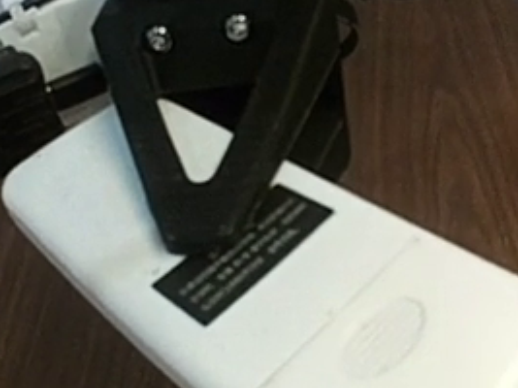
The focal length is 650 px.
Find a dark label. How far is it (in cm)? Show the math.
Pixel: (204, 284)
Endpoints: (181, 305), (306, 198)
Span in pixels = √((306 - 181)² + (305 - 198)²) = 165 px
Real span ≈ 3.4 cm
Depth = focal length × real span / span in pixels = 650 × 3.4 / 165 = 13.4 cm
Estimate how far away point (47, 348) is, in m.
0.385
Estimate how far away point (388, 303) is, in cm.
11.2
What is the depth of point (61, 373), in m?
0.370
